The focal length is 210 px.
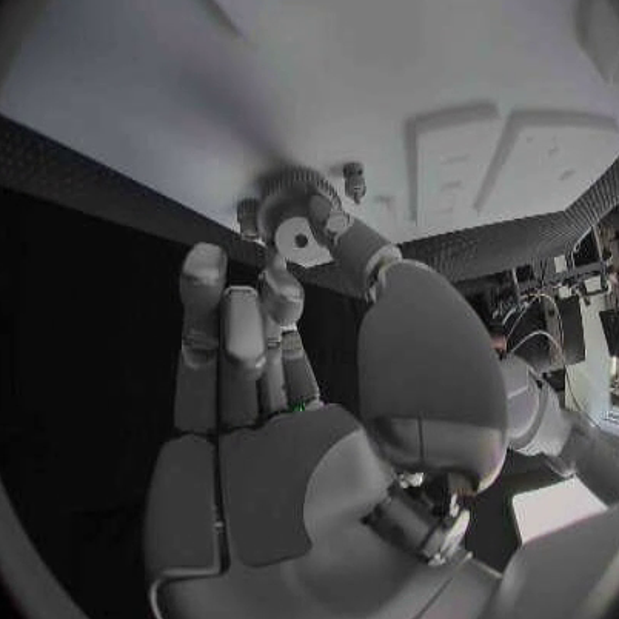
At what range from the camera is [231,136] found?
0.296 feet

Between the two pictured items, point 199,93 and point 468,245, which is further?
point 468,245

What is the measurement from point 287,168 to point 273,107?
41 mm

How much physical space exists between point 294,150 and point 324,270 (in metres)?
0.24

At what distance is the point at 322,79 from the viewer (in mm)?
65

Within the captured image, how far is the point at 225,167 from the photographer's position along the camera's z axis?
0.11 metres

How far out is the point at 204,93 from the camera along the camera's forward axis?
0.06 m

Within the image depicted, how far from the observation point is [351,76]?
6.3 centimetres

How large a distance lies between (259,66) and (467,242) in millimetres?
322

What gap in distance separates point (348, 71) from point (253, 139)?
0.190ft

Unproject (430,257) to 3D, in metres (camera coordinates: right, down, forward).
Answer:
(0.208, -0.069, 0.312)

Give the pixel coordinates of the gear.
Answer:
[302,205]

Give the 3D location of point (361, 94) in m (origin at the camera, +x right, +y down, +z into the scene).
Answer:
(0.022, -0.078, 0.071)

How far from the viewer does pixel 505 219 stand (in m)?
0.17

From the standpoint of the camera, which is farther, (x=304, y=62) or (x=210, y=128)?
(x=210, y=128)

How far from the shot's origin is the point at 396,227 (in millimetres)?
198

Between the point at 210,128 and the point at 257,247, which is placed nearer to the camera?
the point at 210,128

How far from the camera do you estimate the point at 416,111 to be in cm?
7.5
